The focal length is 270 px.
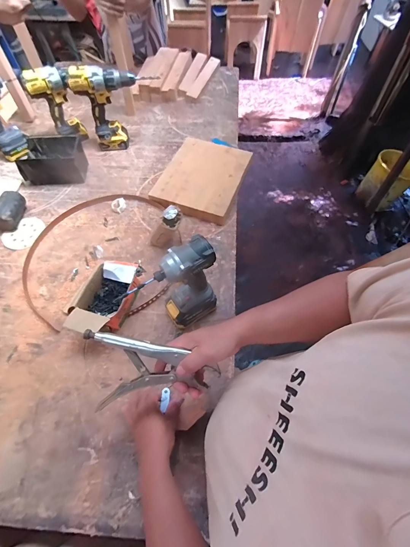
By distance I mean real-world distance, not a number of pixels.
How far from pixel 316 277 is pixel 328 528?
1.723 metres

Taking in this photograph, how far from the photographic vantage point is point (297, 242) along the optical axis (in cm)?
179.9

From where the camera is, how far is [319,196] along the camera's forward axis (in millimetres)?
2124

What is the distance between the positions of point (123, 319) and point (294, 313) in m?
0.428

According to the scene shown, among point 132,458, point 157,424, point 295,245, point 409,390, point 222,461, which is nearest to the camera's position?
point 409,390

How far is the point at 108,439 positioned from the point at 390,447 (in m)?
0.532

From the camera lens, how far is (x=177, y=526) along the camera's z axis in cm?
37.9

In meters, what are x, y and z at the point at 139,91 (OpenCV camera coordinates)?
(-0.291, -0.806, 1.199)

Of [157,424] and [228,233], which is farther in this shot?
[228,233]

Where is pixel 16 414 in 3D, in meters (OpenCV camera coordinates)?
(-0.400, 0.300, 0.574)

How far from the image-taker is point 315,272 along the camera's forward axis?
177.4 cm

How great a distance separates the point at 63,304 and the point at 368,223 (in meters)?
2.026

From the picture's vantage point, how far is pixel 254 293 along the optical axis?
1686mm

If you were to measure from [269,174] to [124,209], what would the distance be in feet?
5.779

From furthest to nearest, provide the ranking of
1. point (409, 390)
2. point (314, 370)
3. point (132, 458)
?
1. point (132, 458)
2. point (314, 370)
3. point (409, 390)

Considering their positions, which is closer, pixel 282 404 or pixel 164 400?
pixel 282 404

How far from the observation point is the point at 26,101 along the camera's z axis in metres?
1.070

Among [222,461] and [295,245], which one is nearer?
[222,461]

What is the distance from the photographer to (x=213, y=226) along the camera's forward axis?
2.758ft

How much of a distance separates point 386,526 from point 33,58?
1749 mm

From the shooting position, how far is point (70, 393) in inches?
23.26

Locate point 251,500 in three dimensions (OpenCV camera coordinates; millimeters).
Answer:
(41, 201, 239)

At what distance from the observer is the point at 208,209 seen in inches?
32.44
